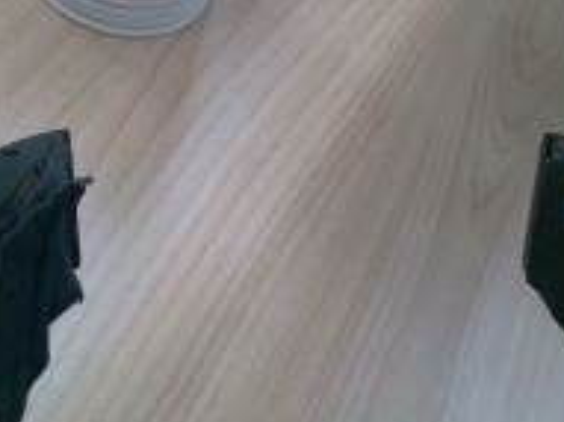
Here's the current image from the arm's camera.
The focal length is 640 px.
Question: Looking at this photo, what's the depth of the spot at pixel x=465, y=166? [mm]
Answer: 249 millimeters

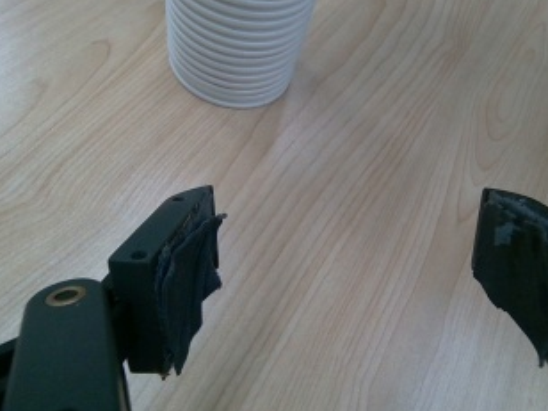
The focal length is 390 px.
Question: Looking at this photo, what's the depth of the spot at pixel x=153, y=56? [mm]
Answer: 226 millimeters

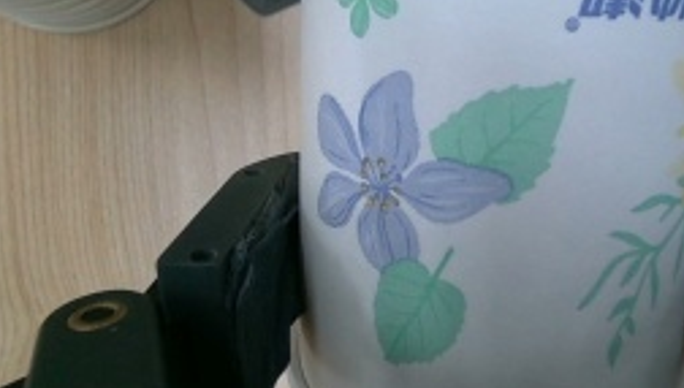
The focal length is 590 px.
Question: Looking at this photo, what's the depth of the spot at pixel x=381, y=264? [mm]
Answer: 74 millimeters

